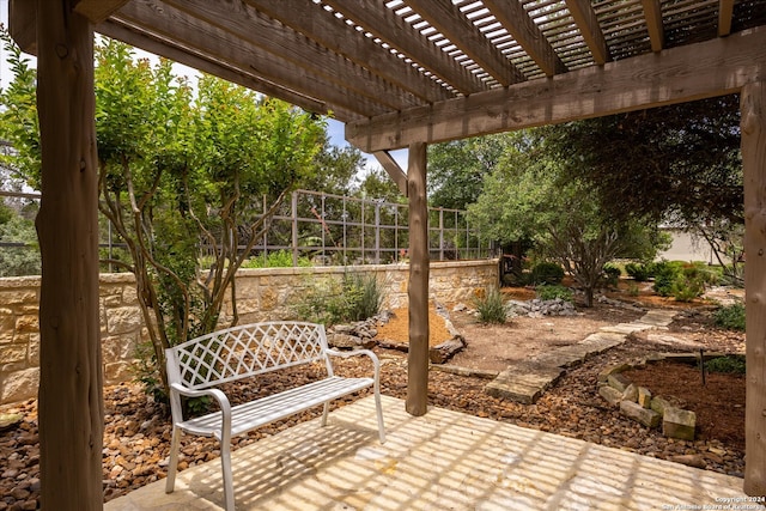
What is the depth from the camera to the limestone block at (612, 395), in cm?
352.9
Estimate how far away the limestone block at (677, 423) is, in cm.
289.6
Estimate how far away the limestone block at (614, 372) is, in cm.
411.7
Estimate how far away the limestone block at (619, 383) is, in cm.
368.9
